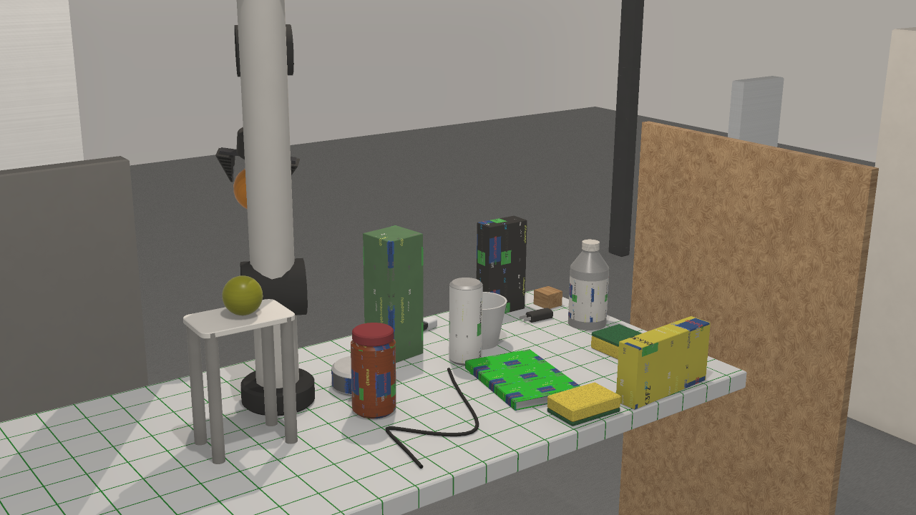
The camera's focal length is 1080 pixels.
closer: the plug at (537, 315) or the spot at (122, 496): The spot at (122, 496)
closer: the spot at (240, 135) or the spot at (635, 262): The spot at (240, 135)
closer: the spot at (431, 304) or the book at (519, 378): The book at (519, 378)
